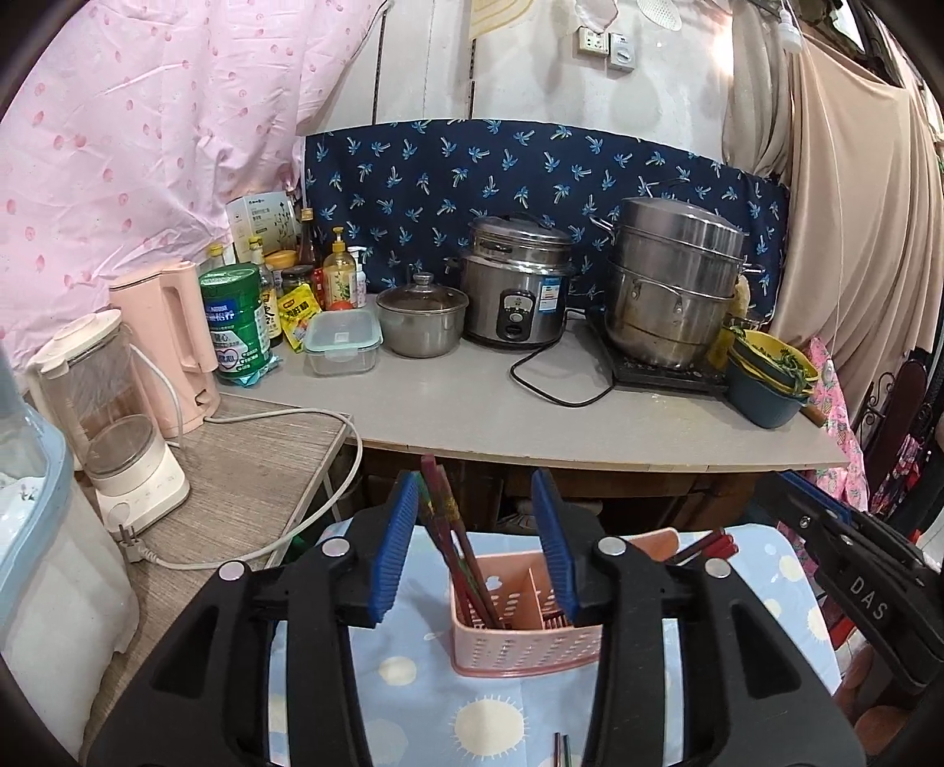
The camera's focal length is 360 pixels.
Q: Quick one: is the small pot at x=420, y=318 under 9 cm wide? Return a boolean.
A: false
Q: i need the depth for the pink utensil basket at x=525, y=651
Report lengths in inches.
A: 9 in
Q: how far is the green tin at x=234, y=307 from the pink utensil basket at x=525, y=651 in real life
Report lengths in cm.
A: 62 cm
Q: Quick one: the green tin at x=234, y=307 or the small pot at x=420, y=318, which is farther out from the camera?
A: the small pot
